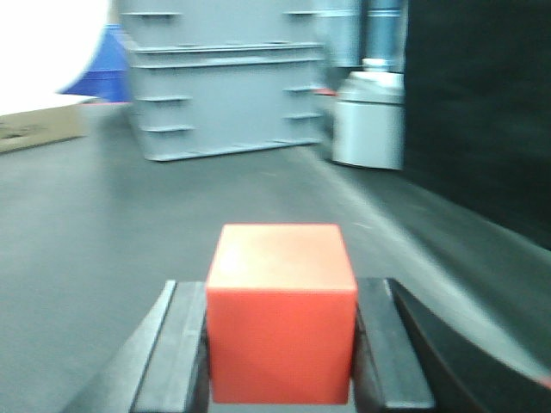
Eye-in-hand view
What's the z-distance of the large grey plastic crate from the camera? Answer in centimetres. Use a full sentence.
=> The image puts the large grey plastic crate at a depth of 90.4 centimetres.
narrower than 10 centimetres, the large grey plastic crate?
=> no
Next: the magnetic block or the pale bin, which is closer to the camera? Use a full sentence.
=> The magnetic block and the pale bin differ in depth, and the closer of them is the magnetic block.
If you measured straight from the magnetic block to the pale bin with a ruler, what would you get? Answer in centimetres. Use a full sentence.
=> The direct distance between the magnetic block and the pale bin works out to 80.9 centimetres.
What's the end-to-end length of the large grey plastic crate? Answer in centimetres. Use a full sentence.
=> The physical length of the large grey plastic crate comes to roughly 39.9 centimetres.
